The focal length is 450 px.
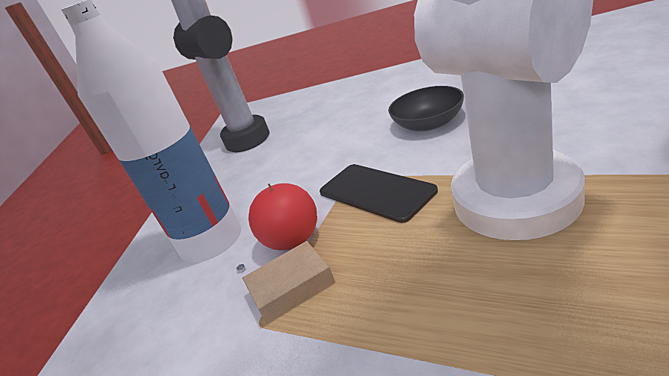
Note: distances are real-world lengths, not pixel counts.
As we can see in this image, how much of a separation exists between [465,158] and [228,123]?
428 mm

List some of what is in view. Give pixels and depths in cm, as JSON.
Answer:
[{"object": "box", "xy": [288, 281], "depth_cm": 45.0}, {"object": "bottle", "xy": [151, 137], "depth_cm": 47.4}, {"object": "bowl", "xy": [426, 107], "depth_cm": 72.4}, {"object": "phone", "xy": [379, 192], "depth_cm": 56.1}]

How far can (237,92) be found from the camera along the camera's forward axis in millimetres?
778

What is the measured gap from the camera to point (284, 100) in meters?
0.974

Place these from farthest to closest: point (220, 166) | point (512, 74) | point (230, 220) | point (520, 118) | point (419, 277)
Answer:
1. point (220, 166)
2. point (230, 220)
3. point (419, 277)
4. point (520, 118)
5. point (512, 74)

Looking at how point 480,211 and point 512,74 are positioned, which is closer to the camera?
point 512,74

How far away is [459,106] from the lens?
2.115 ft

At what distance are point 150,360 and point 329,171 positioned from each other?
0.339 metres

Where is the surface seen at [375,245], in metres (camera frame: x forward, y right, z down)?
(0.494, 0.045, 0.063)

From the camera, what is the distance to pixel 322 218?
56.6cm

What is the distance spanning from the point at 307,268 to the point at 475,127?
0.711 feet

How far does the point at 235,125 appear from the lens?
79.8cm

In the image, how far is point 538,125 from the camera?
15.67 inches

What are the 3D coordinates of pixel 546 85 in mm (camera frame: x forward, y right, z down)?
(385, 183, -89)

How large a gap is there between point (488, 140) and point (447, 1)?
0.130 m

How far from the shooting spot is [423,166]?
1.959 ft

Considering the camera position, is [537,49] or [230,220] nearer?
[537,49]

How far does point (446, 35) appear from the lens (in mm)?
372
